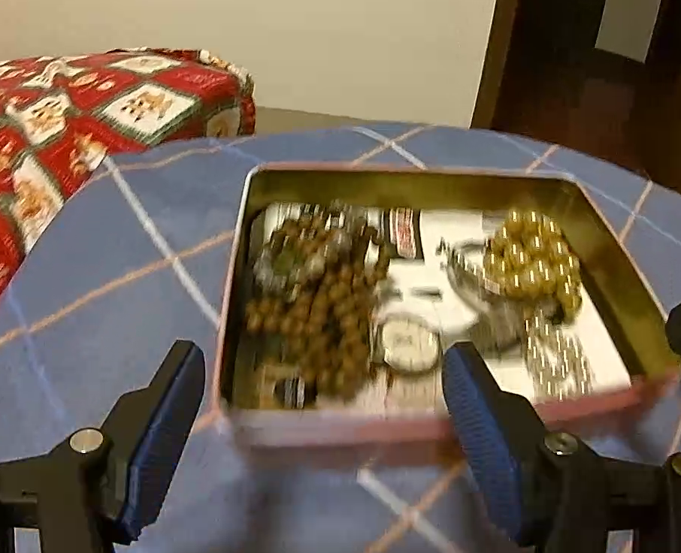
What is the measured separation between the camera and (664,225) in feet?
0.962

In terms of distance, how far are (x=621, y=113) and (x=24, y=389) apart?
2.696 m

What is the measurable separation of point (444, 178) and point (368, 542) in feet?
0.633

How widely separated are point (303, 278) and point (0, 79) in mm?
566

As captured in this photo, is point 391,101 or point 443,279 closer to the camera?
point 443,279

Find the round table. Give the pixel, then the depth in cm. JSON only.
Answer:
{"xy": [90, 312], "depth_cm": 21.0}

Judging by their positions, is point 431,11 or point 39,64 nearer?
point 39,64

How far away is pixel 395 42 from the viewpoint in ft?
4.008

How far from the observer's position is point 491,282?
0.740ft

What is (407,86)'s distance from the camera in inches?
51.96

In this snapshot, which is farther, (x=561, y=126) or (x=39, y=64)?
(x=561, y=126)

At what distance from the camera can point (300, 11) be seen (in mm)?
1179

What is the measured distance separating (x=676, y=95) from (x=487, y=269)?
1.754 m

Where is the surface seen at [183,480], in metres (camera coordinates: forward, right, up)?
(0.166, -0.062, -0.083)

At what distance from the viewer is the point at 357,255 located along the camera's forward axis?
8.30 inches

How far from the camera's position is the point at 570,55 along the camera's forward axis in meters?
2.538

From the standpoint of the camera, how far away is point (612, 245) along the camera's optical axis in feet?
0.723

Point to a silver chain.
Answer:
[556,357]

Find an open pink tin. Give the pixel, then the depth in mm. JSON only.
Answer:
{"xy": [338, 428], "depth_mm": 148}

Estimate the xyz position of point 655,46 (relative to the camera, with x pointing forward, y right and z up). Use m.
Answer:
(2.352, 2.218, 1.510)
